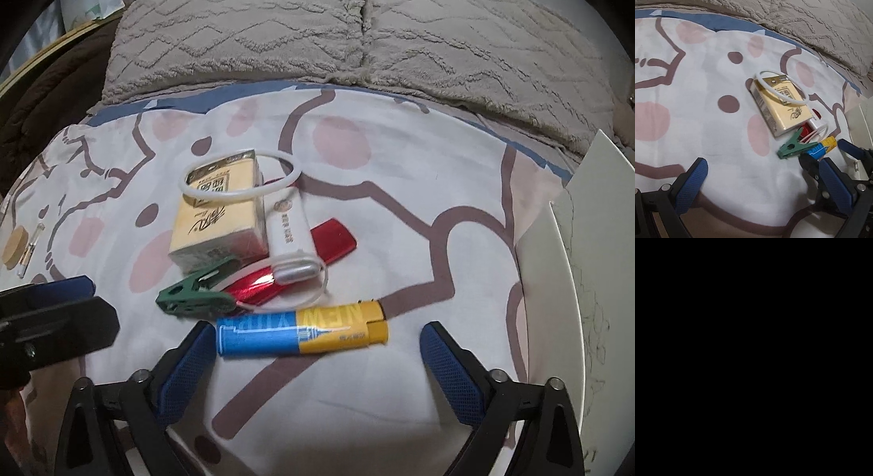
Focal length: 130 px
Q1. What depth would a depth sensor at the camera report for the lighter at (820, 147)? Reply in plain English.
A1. The estimated depth of the lighter at (820, 147) from the camera is 16.6 cm.

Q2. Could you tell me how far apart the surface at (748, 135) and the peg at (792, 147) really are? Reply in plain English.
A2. The estimated distance from the peg at (792, 147) to the surface at (748, 135) is 5.3 cm.

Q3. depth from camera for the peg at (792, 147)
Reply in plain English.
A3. The depth of the peg at (792, 147) is 14.8 cm.

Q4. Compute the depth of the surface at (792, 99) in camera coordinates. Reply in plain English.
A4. The surface at (792, 99) has a depth from the camera of 15.0 cm.

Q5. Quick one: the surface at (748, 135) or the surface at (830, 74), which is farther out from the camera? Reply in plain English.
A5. Comparing how far the surface at (830, 74) and the surface at (748, 135) are from the camera, the farther is the surface at (830, 74).

